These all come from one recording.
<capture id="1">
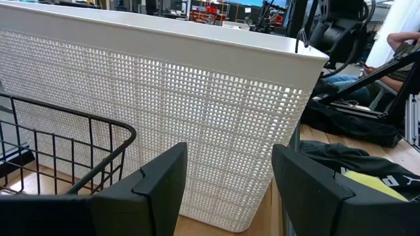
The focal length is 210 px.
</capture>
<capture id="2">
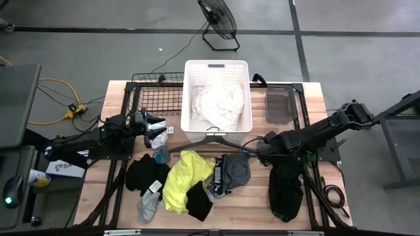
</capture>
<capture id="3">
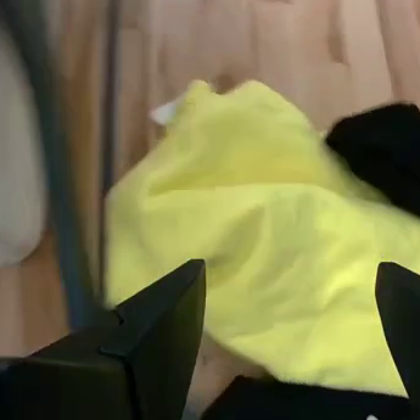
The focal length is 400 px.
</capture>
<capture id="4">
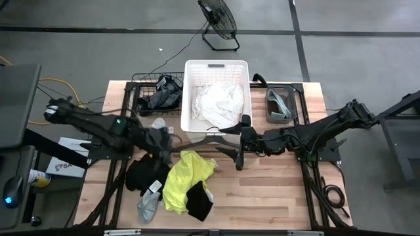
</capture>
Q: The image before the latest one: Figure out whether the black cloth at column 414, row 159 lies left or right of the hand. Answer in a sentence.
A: To line up with the black cloth at column 414, row 159, the gripper must shift right.
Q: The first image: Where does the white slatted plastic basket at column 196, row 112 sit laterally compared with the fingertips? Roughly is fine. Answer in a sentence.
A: The arm's lateral step to align the jaws with the white slatted plastic basket at column 196, row 112 is 0.02 m to the left.
